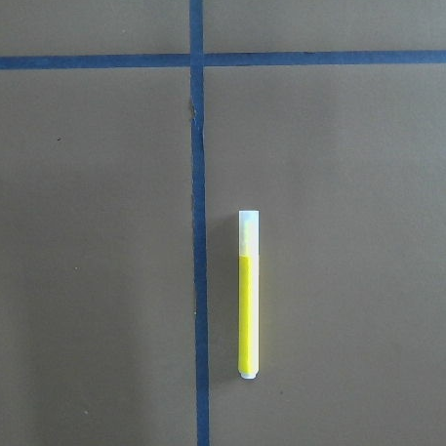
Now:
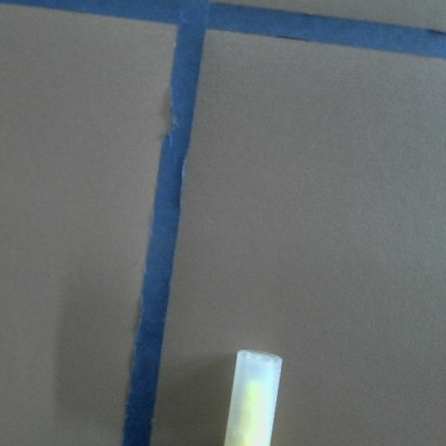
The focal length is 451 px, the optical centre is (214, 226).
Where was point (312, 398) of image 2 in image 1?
[275, 227]
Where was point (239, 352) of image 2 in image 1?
[239, 211]
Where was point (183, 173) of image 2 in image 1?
[203, 135]
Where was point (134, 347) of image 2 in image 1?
[193, 217]
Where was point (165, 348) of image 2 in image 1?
[207, 215]
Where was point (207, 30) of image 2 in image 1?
[204, 67]
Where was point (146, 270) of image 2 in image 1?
[193, 182]
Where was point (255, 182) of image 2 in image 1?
[236, 134]
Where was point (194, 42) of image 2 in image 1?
[199, 73]
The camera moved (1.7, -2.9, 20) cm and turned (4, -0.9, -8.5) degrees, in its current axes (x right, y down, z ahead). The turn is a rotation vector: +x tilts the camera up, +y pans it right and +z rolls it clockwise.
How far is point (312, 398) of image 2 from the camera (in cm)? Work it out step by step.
Same point in image 1: (275, 227)
Lens distortion: small
Without the rotation = (275, 227) rotated by (-4, 0.9, 8.5) degrees = (279, 268)
Shift in y = 268 - 398 = -130 px
Pixels from centre = 268 - 226 = 42 px
Depth = (focal length · move down - pixels from centre · move ahead) / shift = (451 · (-2.9) - 42 · 20) / (-130) = (-1307.9 - 840) / (-130) = -2147.9 / (-130) = 16.5 cm
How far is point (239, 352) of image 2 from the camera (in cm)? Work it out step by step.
Same point in image 1: (239, 211)
Lens distortion: small
Without the rotation = (239, 211) rotated by (-4, 0.9, 8.5) degrees = (246, 247)
Shift in y = 247 - 352 = -105 px
Pixels from centre = 247 - 226 = 21 px
Depth = (focal length · move down - pixels from centre · move ahead) / shift = (451 · (-2.9) - 21 · 20) / (-105) = (-1307.9 - 420) / (-105) = -1727.9 / (-105) = 16.5 cm
